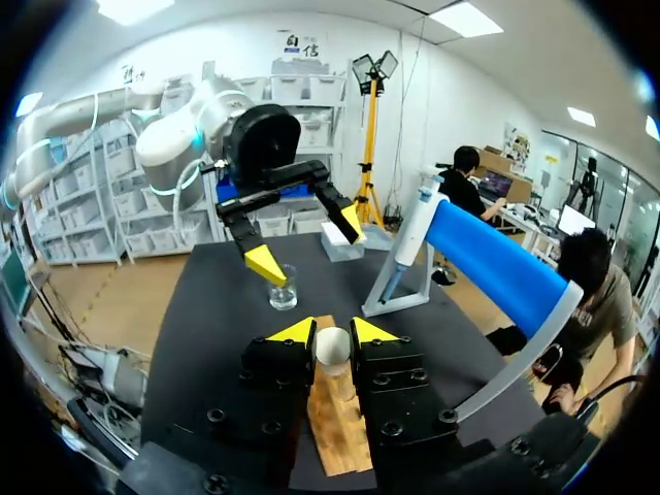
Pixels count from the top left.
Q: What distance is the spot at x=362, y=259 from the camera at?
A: 24.9 in
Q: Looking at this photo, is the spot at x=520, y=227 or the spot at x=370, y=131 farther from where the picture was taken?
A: the spot at x=370, y=131
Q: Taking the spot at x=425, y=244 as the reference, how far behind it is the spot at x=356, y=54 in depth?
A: 53.0 in
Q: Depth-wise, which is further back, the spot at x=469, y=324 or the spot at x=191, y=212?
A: the spot at x=191, y=212
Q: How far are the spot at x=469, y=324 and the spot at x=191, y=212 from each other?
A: 94.2 in
